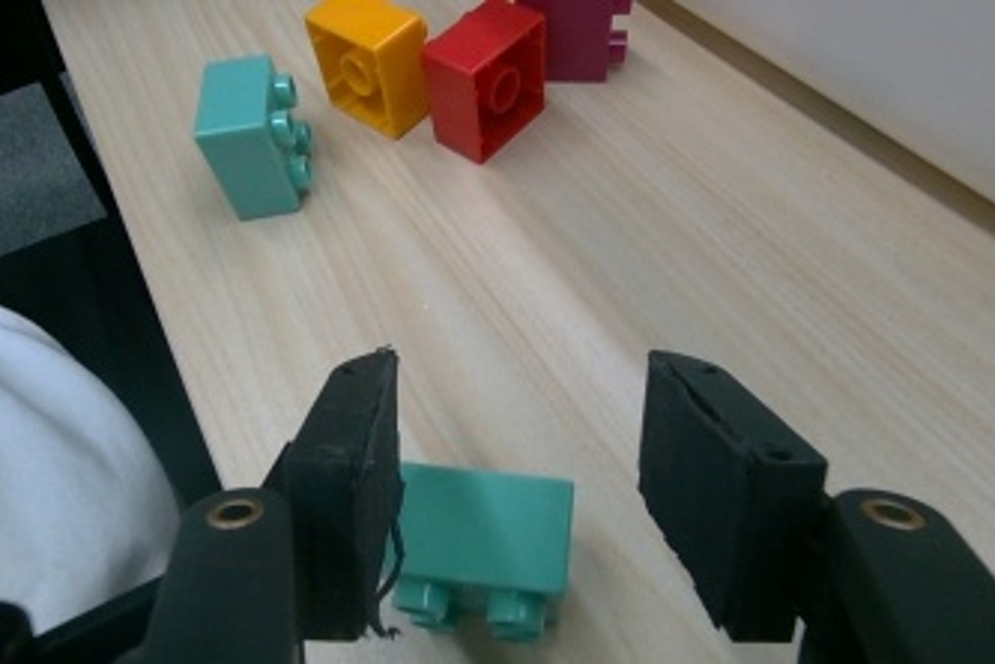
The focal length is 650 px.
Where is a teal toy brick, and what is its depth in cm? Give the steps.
Position in the image: (252, 142)
Endpoints: (238, 61), (268, 213)
Size in the image = √((268 − 238)² + (213 − 61)²) = 155 px
True size ≈ 4.2 cm
Depth = focal length × true size / size in the image = 650 × 4.2 / 155 = 17.6 cm
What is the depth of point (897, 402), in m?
0.143
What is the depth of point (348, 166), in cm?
20.0
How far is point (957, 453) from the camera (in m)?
0.136
